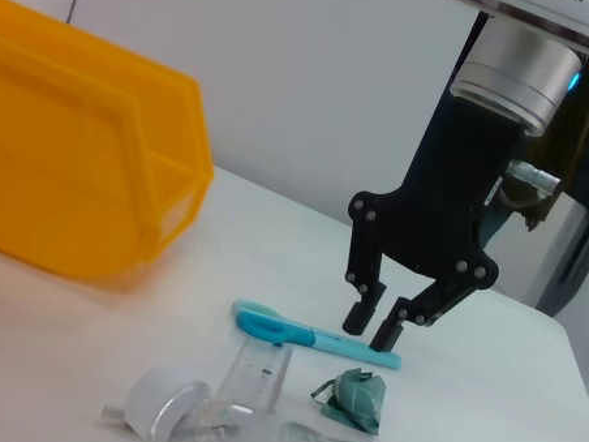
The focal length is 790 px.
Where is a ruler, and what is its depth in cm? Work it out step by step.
Location: (253, 382)
Opposite edges: (232, 365), (282, 380)
Size in pixels = √((282 - 232)² + (380 - 365)²) = 52 px
Real size ≈ 3.0 cm
Distance = focal length × real size / size in pixels = 790 × 3.0 / 52 = 45.6 cm
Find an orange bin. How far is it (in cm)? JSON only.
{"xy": [73, 167], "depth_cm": 42.3}
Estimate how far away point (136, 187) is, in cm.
43.0
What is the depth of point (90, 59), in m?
0.55
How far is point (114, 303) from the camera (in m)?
0.47
